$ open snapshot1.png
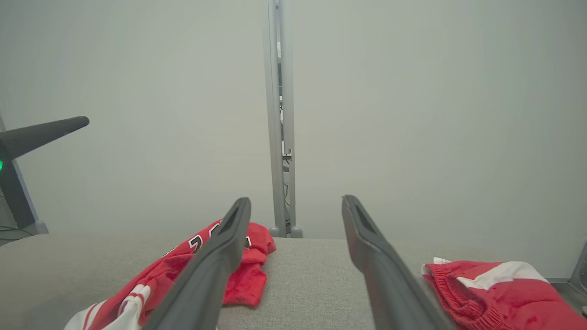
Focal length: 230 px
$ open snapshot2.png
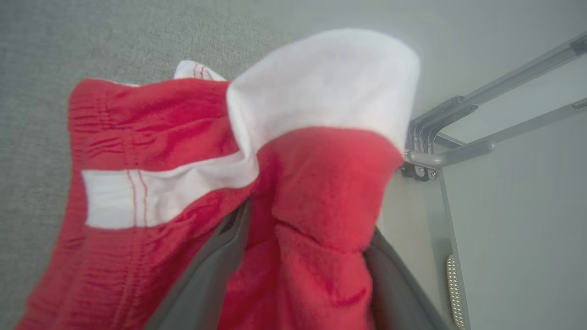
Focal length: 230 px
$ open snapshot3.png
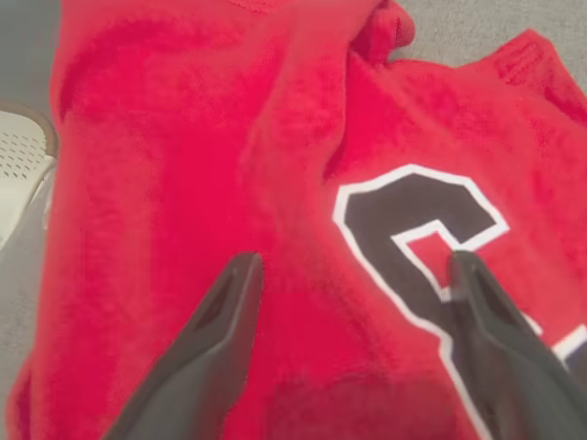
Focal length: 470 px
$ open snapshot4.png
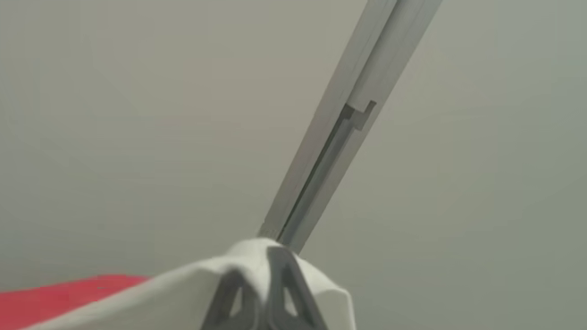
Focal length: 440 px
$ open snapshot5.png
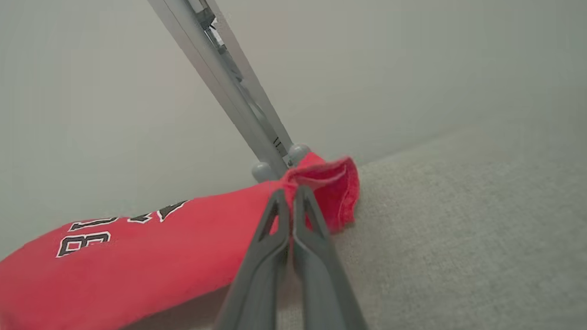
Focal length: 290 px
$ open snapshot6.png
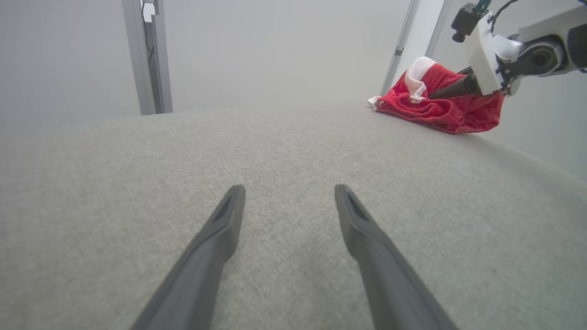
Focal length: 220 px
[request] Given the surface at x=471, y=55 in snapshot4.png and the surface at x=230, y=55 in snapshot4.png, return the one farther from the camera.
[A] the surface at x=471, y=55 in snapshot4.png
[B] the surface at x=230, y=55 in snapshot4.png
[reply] [A] the surface at x=471, y=55 in snapshot4.png
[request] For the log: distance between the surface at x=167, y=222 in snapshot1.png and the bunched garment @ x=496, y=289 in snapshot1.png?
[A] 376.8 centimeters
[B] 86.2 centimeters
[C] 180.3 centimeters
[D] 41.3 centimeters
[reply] [B] 86.2 centimeters
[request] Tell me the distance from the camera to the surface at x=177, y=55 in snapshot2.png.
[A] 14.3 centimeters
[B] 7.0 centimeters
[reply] [A] 14.3 centimeters
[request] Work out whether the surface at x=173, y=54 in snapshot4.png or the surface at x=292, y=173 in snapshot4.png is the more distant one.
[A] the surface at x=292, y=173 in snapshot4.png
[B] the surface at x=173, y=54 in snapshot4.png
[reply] [A] the surface at x=292, y=173 in snapshot4.png
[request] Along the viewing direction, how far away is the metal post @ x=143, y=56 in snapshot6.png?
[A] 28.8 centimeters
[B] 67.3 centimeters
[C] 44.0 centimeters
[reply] [C] 44.0 centimeters
